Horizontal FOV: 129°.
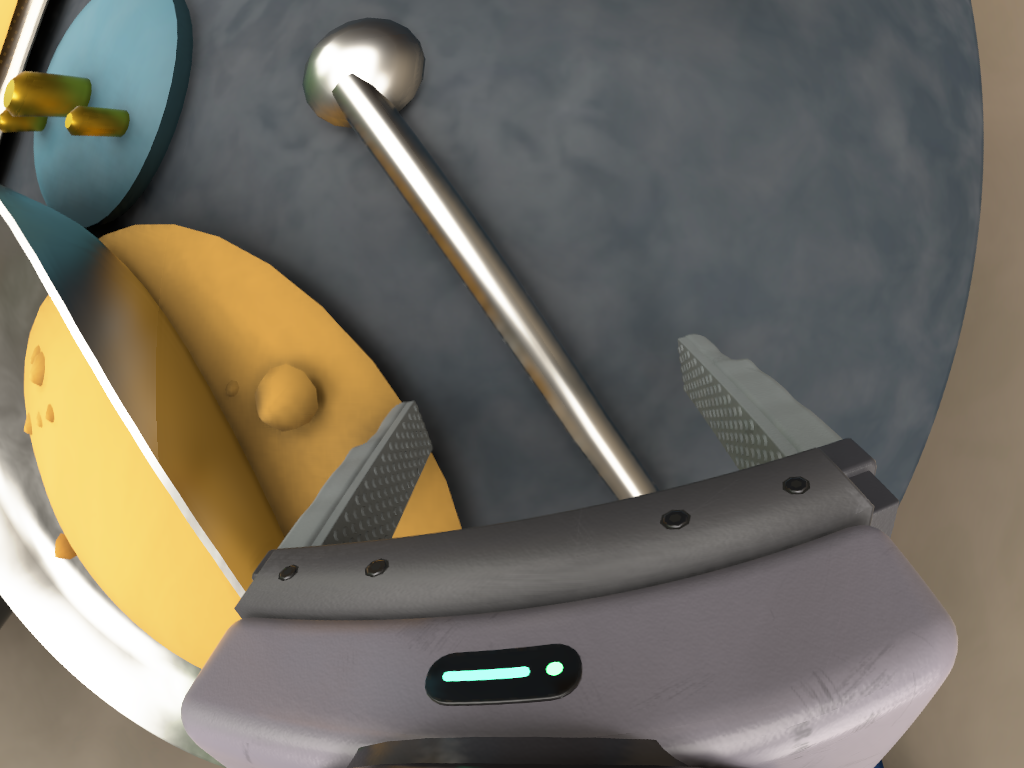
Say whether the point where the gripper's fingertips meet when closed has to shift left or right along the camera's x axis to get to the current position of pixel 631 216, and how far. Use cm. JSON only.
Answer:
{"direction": "right", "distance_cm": 3.7}

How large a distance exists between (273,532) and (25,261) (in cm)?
27.2

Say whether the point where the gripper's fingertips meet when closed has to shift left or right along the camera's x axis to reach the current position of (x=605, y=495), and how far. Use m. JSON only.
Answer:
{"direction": "right", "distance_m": 0.035}

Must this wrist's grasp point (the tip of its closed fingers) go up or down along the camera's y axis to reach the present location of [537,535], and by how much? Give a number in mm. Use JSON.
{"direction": "down", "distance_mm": 19}

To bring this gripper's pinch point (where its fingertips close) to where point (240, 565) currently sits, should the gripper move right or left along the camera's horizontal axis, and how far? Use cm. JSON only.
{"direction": "left", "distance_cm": 10.7}

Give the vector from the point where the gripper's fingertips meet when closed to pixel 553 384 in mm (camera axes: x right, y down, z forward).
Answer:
(2, -5, 4)

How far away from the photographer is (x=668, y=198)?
0.18 metres

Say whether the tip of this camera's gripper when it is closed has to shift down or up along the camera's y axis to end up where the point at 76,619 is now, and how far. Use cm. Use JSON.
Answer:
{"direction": "down", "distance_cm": 24.1}

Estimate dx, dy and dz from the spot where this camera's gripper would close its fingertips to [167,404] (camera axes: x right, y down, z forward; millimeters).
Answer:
(-134, 2, -60)

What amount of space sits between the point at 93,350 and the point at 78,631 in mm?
453

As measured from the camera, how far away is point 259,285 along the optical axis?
0.18 m

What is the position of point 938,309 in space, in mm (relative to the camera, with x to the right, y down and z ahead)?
(252, -44, 181)

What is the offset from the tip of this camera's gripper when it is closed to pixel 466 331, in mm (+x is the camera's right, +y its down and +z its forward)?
(-37, -29, 24)

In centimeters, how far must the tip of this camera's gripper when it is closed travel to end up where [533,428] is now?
4.3

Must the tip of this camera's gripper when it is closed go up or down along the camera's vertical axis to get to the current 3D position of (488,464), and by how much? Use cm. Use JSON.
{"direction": "down", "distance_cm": 3.7}

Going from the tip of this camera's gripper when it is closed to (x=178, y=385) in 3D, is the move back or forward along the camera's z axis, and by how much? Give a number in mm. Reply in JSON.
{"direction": "back", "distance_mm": 46}

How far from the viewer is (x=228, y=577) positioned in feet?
0.39

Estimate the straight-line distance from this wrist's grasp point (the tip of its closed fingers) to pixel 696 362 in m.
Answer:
0.06

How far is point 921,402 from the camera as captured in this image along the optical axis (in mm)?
202
